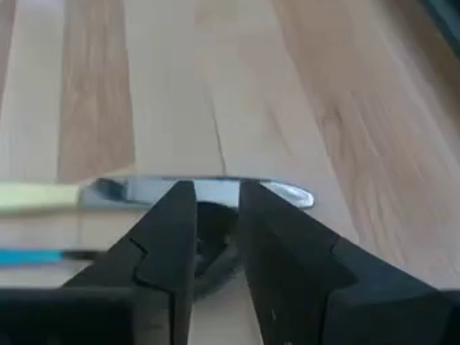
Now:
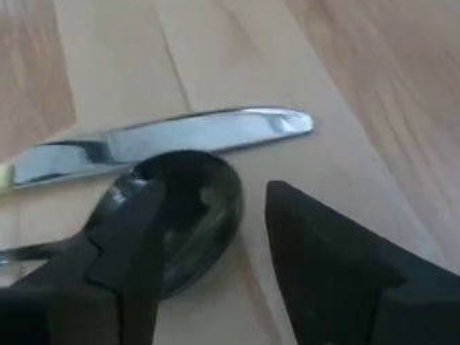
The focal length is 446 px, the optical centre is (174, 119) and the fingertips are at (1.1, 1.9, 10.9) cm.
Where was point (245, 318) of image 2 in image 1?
[242, 333]
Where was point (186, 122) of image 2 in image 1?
[221, 182]
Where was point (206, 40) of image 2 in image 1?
[245, 121]
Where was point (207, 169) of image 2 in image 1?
[230, 220]
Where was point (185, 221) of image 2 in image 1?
[210, 253]
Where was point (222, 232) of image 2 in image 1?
[232, 265]
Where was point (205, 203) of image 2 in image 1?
[226, 243]
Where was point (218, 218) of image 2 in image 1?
[234, 258]
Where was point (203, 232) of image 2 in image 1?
[220, 261]
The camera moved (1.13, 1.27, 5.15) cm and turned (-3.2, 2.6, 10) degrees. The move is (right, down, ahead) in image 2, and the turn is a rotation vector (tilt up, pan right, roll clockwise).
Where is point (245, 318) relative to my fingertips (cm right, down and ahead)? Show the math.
Same point in image 1: (242, 333)
Lens distortion: small
With the camera's turn undone = (242, 333) rotated by (3.2, -2.6, -10) degrees = (253, 289)
Disparity in y = 289 - 318 = -29 px
Pixels from centre = 289 - 119 = 170 px
Depth = (focal length * move down - pixels from centre * move ahead) / disparity = (446 * 1.27 - 170 * 5.15) / (-29) = (566.42 - 875.5) / (-29) = -309.08 / (-29) = 10.7 cm
Right of the camera = (x - centre x) * depth / focal length = (245 - 174) * 10.7 / 446 = 1.7 cm
Down from the camera = (y - centre y) * depth / focal length = (318 - 119) * 10.7 / 446 = 4.8 cm
Offset = (right, down, depth) - fingertips = (1.7, 4.8, 10.7) - (1.1, 1.9, 10.9) = (0.6, 2.9, -0.2) cm
Between the fingers? no
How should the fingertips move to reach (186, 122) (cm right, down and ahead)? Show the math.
Same point in image 1: (221, 182)
Lens distortion: small
With the camera's turn undone = (221, 182) rotated by (3.2, -2.6, -10) degrees = (208, 149)
Disparity in y = 149 - 122 = 27 px
Pixels from centre = 149 - 119 = 30 px
Depth = (focal length * move down - pixels from centre * move ahead) / disparity = (446 * 1.27 - 30 * 5.15) / 27 = (566.42 - 154.5) / 27 = 411.92 / 27 = 15.3 cm
Right of the camera = (x - centre x) * depth / focal length = (186 - 174) * 15.3 / 446 = 0.4 cm
Down from the camera = (y - centre y) * depth / focal length = (122 - 119) * 15.3 / 446 = 0.1 cm
Offset = (right, down, depth) - fingertips = (0.4, 0.1, 15.3) - (1.1, 1.9, 10.9) = (-0.7, -1.8, 4.4) cm
Between the fingers? no
